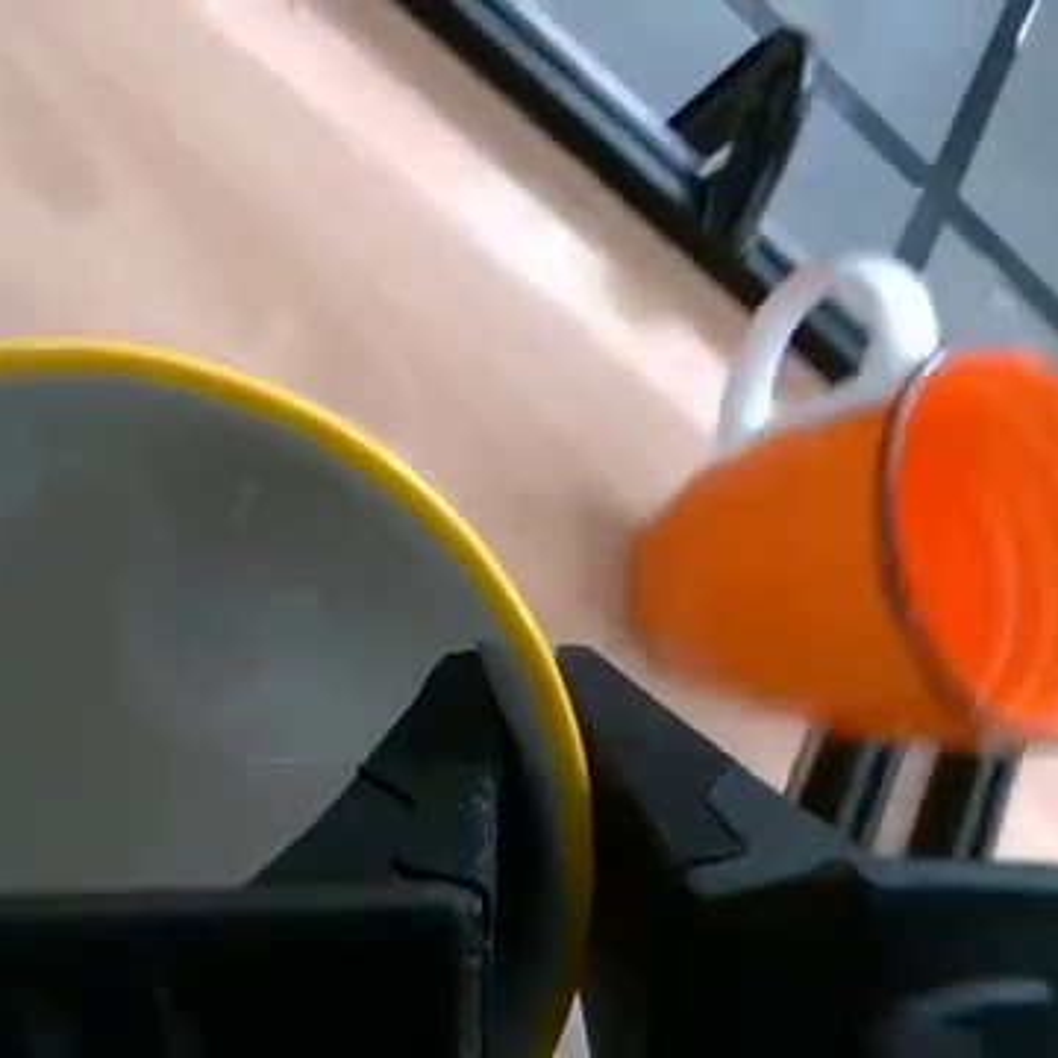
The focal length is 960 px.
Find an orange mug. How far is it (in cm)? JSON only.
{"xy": [897, 568], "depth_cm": 18.4}
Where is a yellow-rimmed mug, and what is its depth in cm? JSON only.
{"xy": [54, 603], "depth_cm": 11.6}
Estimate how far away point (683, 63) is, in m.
1.596
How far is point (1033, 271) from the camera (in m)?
1.907
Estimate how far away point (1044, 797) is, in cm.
38.1
